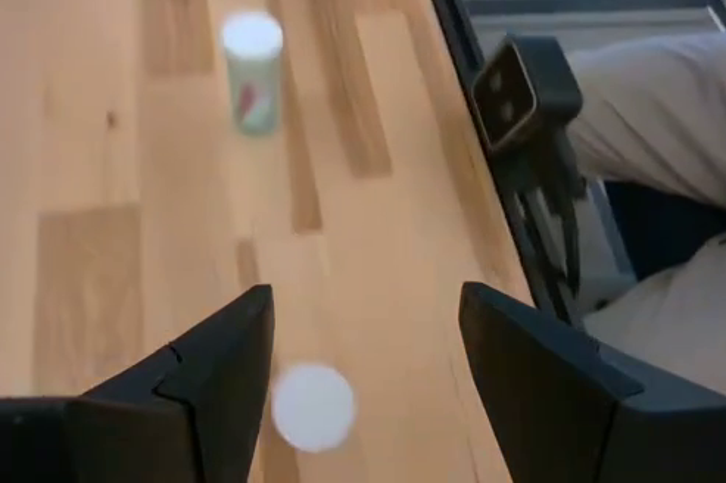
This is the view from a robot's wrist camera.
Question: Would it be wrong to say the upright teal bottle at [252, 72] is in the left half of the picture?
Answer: No

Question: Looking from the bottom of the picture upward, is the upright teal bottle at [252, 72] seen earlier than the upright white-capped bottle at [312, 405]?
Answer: No

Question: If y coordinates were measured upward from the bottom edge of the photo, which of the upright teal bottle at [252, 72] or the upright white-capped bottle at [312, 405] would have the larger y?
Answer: The upright teal bottle

